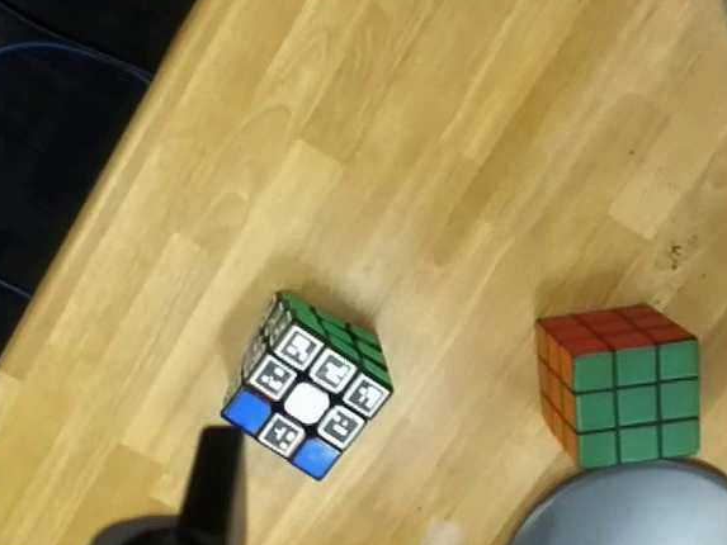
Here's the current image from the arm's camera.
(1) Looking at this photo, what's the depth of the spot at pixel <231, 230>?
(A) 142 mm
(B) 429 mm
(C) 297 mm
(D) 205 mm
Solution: B
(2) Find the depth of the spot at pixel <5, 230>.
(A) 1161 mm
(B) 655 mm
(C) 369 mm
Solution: A
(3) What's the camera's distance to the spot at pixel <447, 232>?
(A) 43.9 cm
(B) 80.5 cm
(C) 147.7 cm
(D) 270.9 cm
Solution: A
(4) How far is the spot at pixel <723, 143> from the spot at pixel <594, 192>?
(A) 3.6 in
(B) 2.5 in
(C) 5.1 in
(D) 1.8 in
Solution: B
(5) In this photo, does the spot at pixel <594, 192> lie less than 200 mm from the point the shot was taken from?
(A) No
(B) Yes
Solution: A
